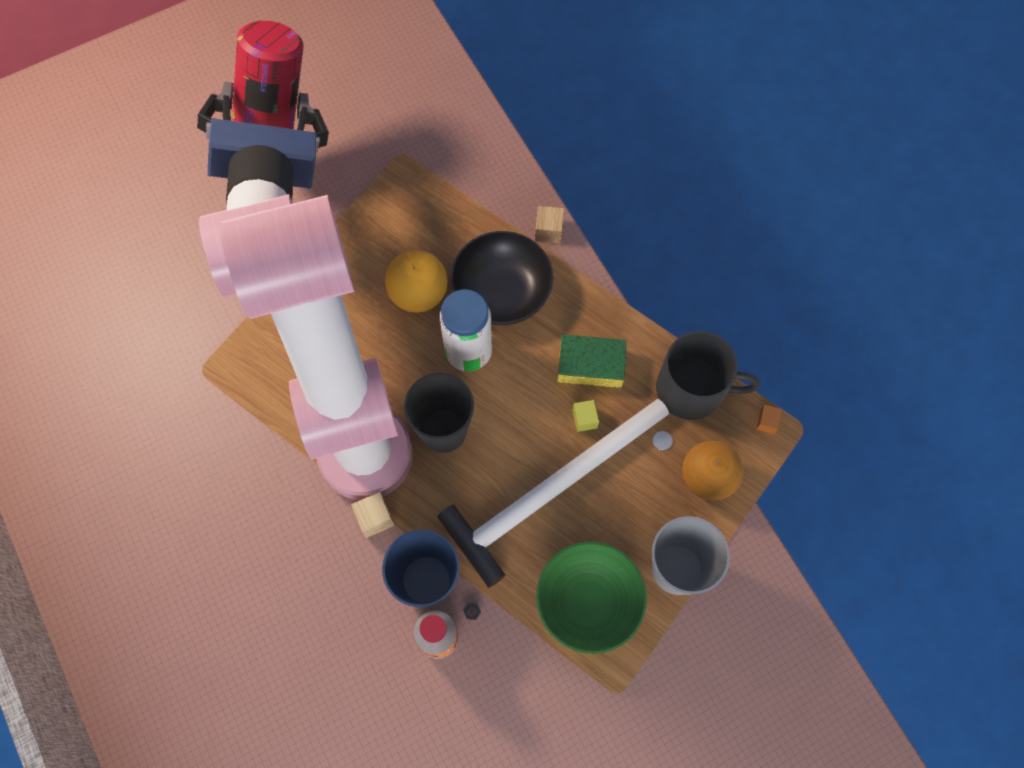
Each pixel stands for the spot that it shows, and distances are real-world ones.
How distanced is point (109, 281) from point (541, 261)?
596 millimetres

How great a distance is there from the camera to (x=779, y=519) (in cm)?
213.0

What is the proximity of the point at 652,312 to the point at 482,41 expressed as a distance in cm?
81.6

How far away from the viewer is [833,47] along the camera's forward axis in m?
2.524

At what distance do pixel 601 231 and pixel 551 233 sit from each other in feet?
3.120

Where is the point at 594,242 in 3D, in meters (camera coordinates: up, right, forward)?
(0.321, 0.187, 2.342)

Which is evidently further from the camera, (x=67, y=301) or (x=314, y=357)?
(x=67, y=301)

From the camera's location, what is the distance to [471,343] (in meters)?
1.283

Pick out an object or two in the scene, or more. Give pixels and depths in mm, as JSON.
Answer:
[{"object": "jar", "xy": [267, 74], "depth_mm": 1257}, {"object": "mug", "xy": [699, 375], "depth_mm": 1376}]

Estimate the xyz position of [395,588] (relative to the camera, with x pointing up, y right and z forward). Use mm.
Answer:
(-242, -138, 1222)

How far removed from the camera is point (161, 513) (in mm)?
1316

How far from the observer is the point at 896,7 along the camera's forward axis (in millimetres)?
2565

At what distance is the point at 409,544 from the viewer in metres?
1.238

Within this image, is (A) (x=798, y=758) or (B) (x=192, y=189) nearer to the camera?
(A) (x=798, y=758)

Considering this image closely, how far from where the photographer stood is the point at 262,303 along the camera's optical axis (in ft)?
3.052

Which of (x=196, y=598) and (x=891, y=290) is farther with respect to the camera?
(x=891, y=290)

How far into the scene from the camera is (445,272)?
54.21 inches

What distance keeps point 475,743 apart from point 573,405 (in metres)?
0.433
